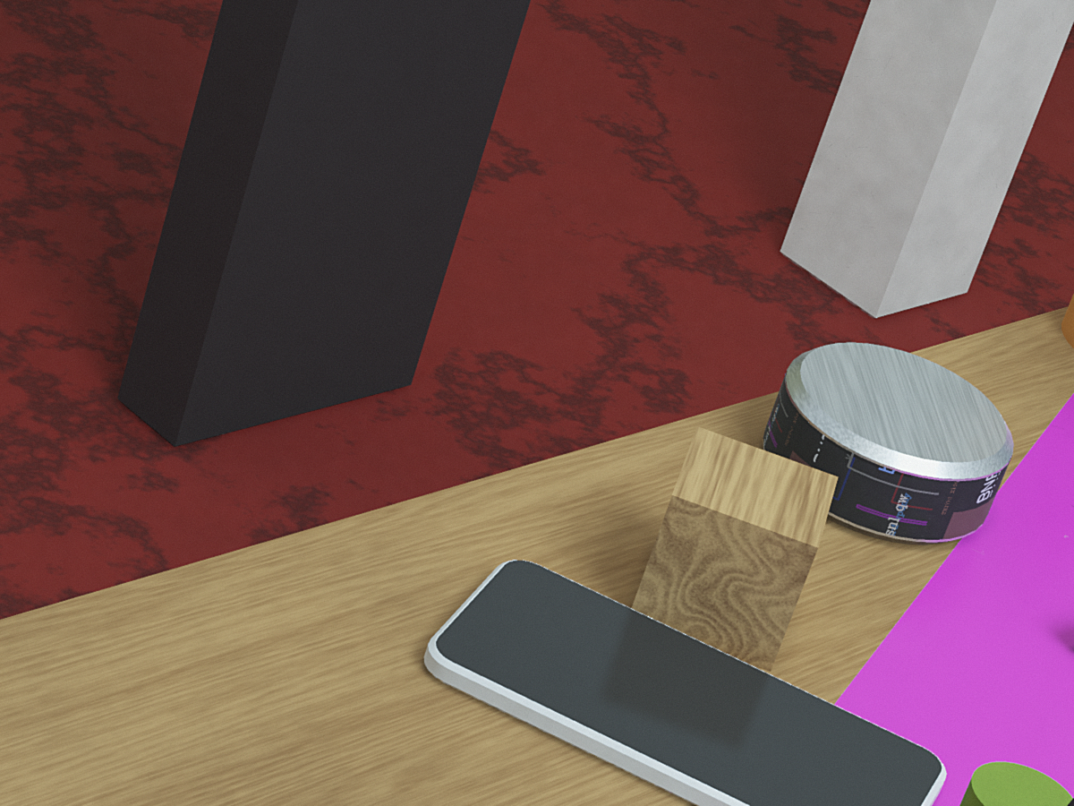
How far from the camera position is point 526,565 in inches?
45.65

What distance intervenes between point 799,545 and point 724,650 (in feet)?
0.155

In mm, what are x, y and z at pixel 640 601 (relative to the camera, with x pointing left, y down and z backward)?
(-33, 64, -1161)

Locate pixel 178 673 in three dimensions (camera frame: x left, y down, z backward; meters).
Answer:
(0.107, 0.081, -1.069)

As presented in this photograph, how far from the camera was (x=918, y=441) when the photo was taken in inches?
49.23

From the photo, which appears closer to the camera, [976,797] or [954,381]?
[976,797]

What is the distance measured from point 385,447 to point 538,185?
19.80 inches

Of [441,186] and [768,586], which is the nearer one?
[768,586]

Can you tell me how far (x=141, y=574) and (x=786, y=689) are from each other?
1.283 meters

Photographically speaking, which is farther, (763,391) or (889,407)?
(763,391)

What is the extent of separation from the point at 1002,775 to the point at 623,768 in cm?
16.5

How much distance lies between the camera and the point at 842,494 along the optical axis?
1247 millimetres

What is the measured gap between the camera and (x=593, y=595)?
3.792 ft

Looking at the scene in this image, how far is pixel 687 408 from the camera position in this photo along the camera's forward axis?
278.6 centimetres

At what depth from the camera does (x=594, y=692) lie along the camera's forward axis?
1.108 m

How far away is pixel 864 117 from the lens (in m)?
2.974

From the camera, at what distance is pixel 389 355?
2.646 meters
